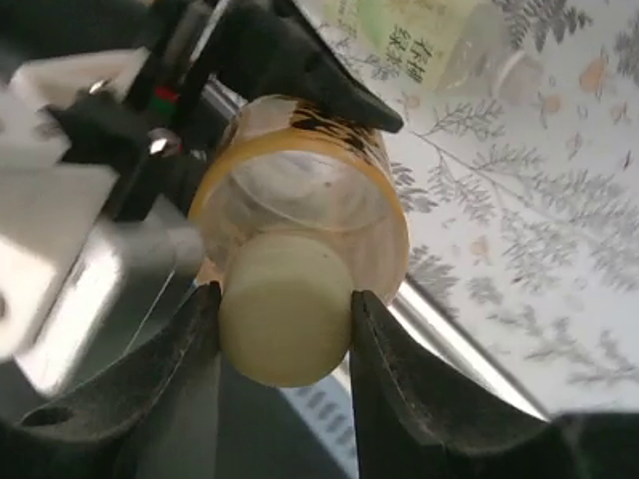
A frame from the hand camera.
Question: How far is point (455, 42) from me, looking through this camera (cm)? A rough figure will do.
Answer: 36

Question: How far is the pale green label @ (413, 10) located from the plain white cap @ (285, 309) (cm)? A rough figure will do.
Answer: 28

Question: Relative to the camera, is the plain white cap @ (285, 309) farther off than the pale green label @ (413, 10)? Write 1 for yes and 0 for no.
Answer: 0

Question: How distant is point (106, 228) from point (604, 47) (cm)? A rough figure will do.
Answer: 34

Question: I want to know how far point (341, 377) is from point (455, 42). Answer in cm. A rough figure will do.
Answer: 24

Question: Relative to point (604, 47), how far back does point (341, 377) sit (cm)? A rough figure will do.
Answer: 8

Question: How much further from the lens than point (407, 374) is point (281, 161) (cm)? A rough figure will do.
Answer: 7

Question: What is the depth value of point (281, 319) (cm)? A rough figure will do.
Answer: 13

